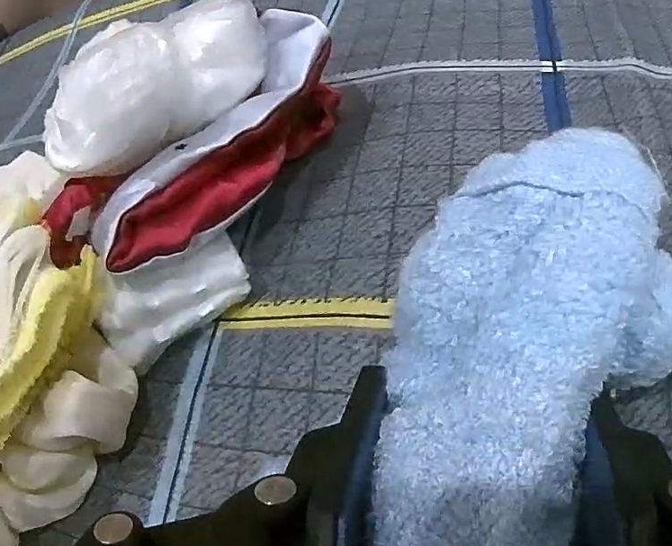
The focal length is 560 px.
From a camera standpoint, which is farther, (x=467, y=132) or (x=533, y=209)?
(x=467, y=132)

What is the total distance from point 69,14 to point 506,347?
1.337ft

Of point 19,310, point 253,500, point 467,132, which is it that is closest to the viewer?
point 253,500

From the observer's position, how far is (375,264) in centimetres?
15.5

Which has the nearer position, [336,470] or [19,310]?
[336,470]

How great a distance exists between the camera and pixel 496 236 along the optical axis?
0.101m

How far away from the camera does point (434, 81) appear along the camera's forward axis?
0.654 ft

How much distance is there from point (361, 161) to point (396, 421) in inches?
4.29

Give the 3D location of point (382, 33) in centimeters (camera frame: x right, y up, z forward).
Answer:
(1.7, 10.6, 23.2)

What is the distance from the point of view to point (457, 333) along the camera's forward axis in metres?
0.098

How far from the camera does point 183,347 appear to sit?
158mm

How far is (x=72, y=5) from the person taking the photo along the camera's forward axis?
1.176 ft

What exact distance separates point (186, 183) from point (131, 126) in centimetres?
2.2

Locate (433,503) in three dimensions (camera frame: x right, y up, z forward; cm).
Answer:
(1.3, -3.6, 7.9)

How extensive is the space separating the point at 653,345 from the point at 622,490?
37mm

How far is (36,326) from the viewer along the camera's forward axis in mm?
115

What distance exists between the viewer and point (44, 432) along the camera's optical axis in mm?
121

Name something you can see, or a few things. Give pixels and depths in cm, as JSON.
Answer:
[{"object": "blue towel", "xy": [526, 319], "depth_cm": 8.9}]
